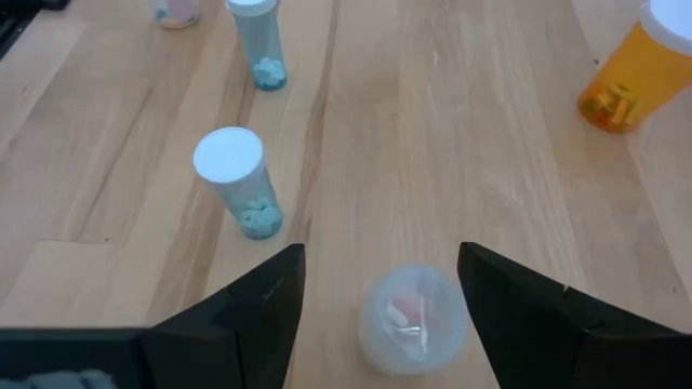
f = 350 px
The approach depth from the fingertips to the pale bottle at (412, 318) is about 0.03 meters.
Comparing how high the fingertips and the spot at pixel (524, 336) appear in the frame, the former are higher.
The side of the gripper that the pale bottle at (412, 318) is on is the right.
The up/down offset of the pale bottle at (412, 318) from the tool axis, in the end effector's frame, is 0.05 meters down.
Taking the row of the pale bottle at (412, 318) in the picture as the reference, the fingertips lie above it.
